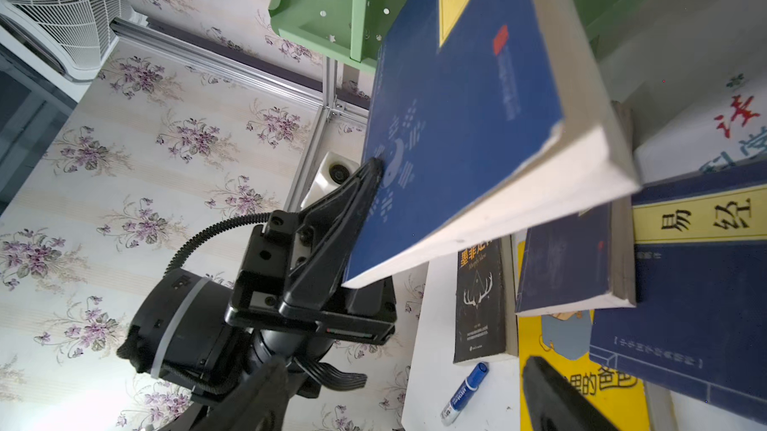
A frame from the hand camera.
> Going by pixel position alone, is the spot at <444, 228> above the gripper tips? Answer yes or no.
yes
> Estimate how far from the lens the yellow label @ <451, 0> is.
12.3 centimeters
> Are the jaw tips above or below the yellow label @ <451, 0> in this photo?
below
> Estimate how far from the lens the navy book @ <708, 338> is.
16.2 centimeters
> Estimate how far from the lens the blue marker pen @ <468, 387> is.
39.6 centimeters
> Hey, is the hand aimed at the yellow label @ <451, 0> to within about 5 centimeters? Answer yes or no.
no
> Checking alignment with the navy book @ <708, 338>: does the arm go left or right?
right
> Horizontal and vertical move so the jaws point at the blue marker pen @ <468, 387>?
right: 9.6 centimeters, down: 30.0 centimeters
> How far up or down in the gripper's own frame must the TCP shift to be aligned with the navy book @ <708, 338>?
down: 4.8 centimeters
